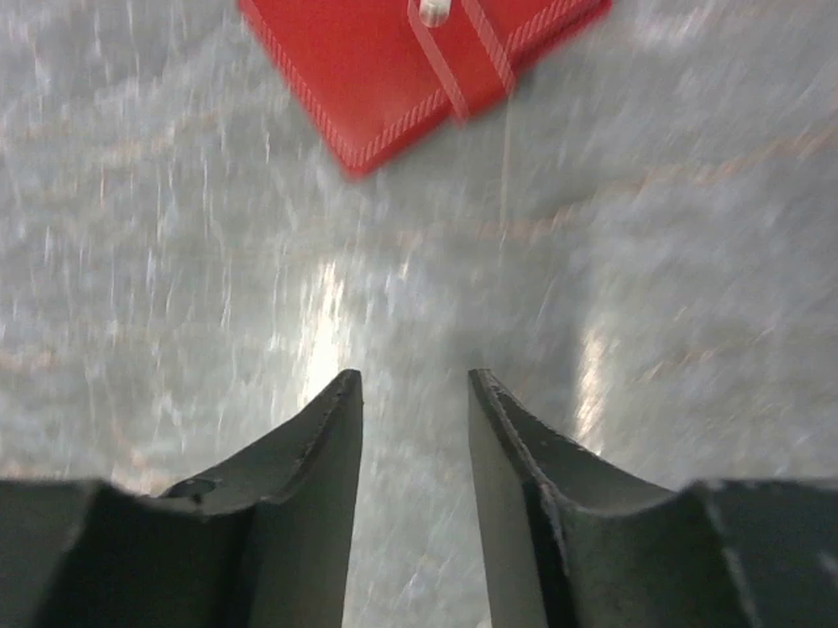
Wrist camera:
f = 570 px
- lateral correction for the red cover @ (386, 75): left 0.4in
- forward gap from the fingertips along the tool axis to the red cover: 3.5in
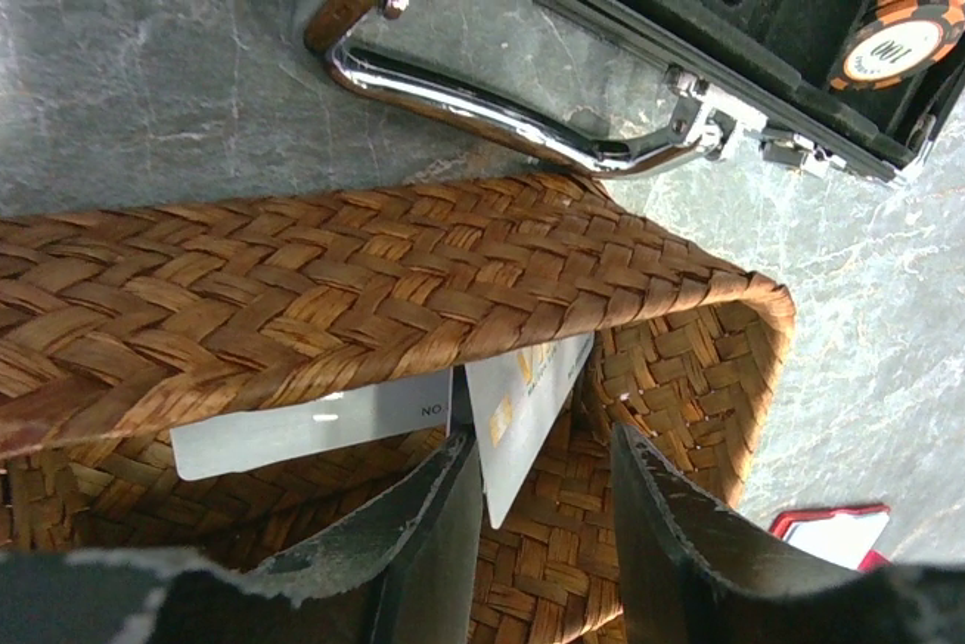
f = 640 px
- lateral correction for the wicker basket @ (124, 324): left 2.4in
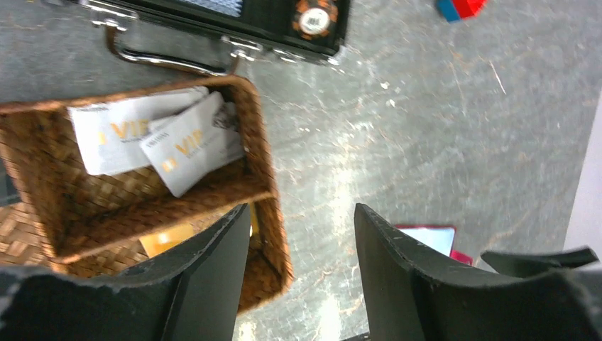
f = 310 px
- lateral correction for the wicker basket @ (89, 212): left 7.1in
